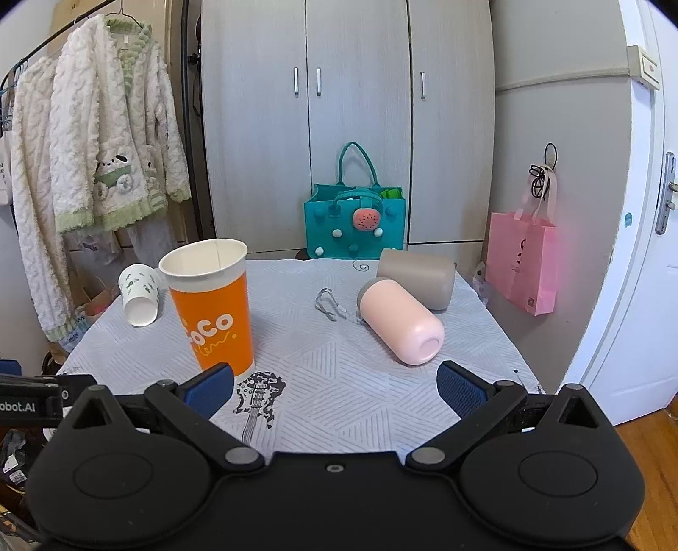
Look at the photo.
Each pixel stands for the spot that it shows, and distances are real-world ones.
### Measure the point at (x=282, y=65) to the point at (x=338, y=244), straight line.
24.9 in.

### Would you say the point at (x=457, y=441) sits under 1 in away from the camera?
Nope.

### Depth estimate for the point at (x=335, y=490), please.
1.9 in.

